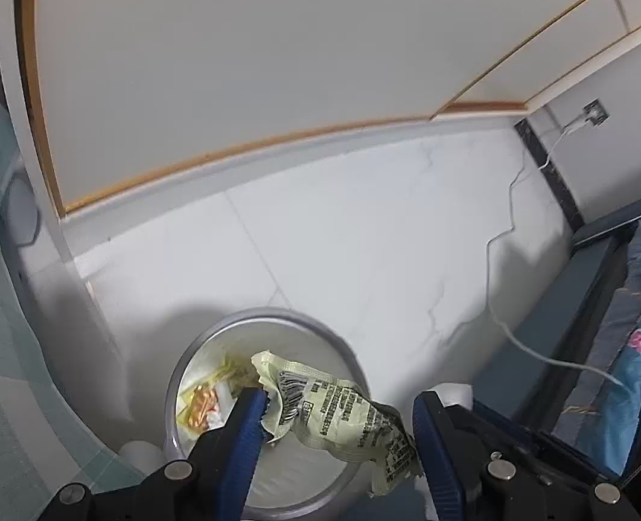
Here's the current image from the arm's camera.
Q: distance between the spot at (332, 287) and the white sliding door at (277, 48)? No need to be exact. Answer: 0.42 m
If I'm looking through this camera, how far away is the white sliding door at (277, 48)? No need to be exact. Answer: 0.35 m
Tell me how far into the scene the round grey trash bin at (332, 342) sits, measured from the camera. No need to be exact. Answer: 0.36 m
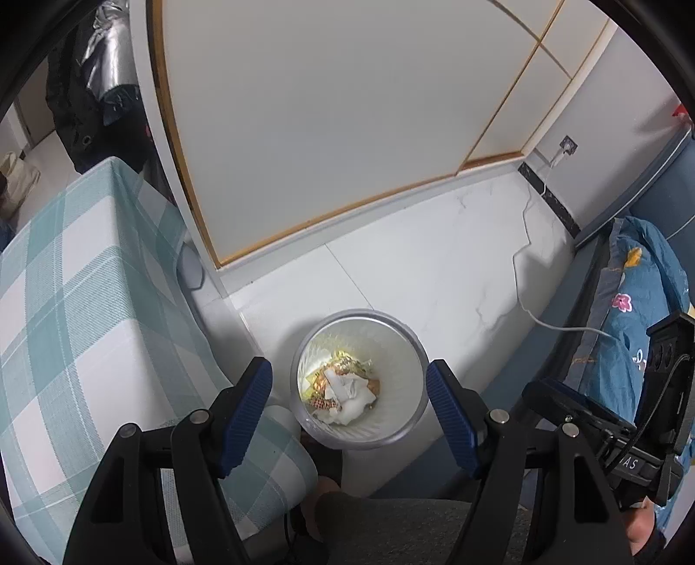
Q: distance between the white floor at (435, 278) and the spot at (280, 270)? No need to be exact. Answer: 0.42 m
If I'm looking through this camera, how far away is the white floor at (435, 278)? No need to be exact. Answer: 0.72 m
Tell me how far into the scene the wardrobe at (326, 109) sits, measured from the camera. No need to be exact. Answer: 0.31 m
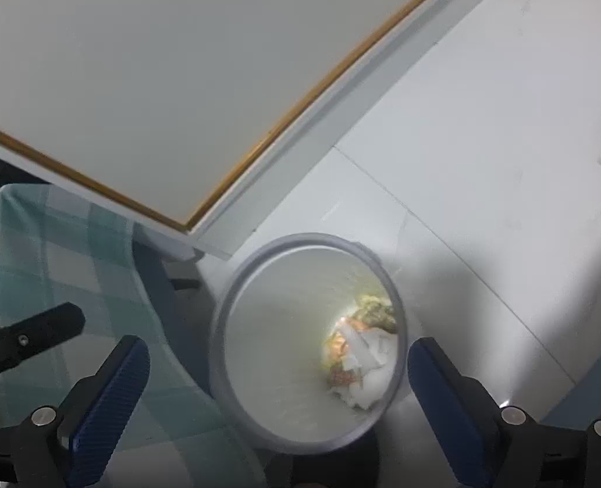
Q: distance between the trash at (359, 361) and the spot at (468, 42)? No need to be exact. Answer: 0.60 m
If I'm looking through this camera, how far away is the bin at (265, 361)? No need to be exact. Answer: 0.40 m
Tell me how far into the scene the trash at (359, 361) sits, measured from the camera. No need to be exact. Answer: 0.46 m
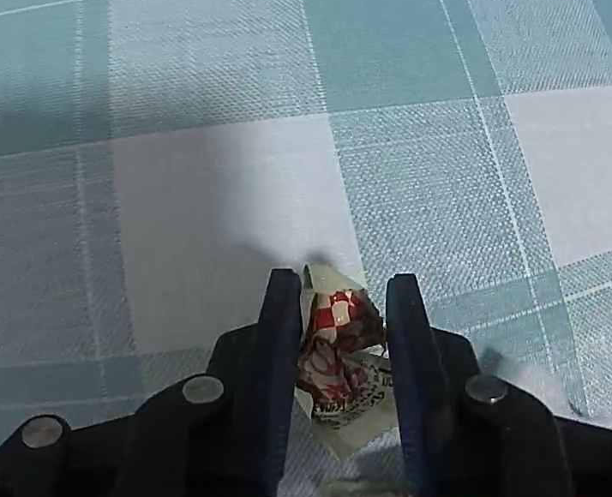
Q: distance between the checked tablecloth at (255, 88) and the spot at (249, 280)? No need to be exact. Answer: 0.07 m
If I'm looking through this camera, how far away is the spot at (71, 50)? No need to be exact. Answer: 0.17 m
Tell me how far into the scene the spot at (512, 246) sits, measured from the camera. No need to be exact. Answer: 0.18 m
